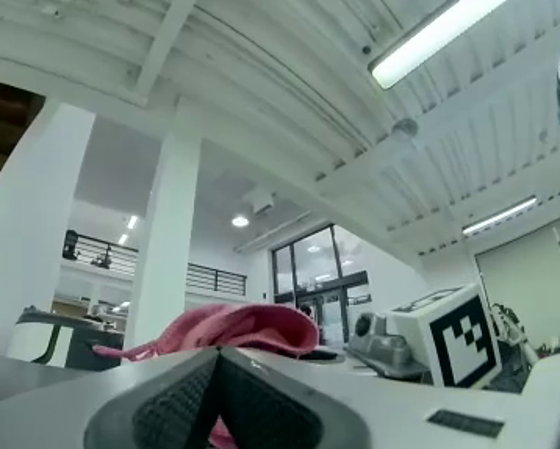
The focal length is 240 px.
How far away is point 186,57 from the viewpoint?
4.575ft

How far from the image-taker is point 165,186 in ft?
4.029

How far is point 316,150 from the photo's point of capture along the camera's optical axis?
2.431 m

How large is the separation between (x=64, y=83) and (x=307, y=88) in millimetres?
1798

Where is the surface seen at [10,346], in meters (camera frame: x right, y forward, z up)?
(-1.454, 0.671, -0.705)

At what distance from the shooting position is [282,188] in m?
2.439

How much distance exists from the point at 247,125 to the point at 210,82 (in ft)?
1.747

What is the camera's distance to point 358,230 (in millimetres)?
3442

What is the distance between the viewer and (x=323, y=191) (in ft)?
9.032

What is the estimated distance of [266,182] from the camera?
7.588 feet

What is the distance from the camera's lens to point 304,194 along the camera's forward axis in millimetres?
2571

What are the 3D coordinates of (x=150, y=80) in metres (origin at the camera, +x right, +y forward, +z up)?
(-0.807, 1.280, 0.989)

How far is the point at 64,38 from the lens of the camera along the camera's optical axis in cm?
95.0

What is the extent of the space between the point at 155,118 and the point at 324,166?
1795 millimetres

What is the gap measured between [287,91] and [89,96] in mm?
1493

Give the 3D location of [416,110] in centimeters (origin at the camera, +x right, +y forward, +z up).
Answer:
(131.5, 206.5, 104.5)

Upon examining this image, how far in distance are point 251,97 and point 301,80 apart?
419 millimetres

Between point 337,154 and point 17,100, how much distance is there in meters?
2.961

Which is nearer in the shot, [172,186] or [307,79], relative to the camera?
[172,186]

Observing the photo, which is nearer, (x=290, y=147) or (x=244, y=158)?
(x=244, y=158)
